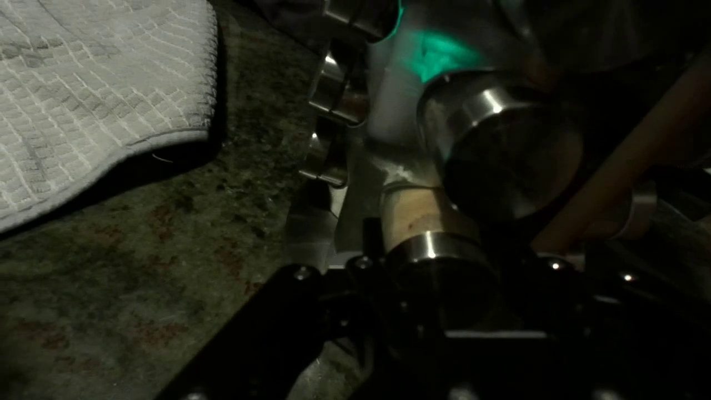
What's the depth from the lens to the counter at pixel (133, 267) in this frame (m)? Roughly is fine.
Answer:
0.27 meters
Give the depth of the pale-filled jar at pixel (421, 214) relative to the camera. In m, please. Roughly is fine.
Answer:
0.16 meters
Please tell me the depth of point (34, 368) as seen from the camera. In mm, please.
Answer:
222 millimeters
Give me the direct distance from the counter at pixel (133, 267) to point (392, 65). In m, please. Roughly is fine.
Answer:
0.22 meters
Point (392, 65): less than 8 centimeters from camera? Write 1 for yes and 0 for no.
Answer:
0
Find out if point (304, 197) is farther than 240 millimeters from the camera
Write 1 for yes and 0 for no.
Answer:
1
